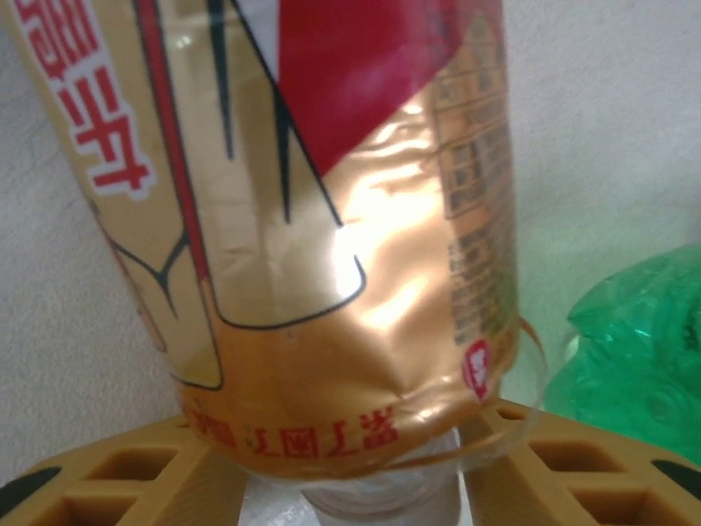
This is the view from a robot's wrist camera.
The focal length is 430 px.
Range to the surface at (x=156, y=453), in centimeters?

7.1

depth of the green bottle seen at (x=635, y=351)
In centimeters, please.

8.0

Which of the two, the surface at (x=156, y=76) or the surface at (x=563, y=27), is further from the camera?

surface at (x=563, y=27)

